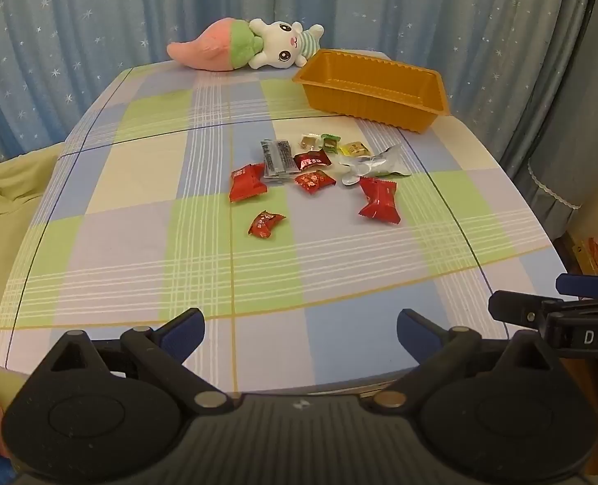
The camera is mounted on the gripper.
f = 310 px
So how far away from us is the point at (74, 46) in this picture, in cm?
62.2 cm
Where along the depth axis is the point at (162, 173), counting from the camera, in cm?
42.0 cm
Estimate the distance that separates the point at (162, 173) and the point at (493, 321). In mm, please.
483 mm
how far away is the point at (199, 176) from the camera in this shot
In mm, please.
416 mm
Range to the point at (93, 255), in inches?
12.9 in
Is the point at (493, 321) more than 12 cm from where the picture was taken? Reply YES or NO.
YES
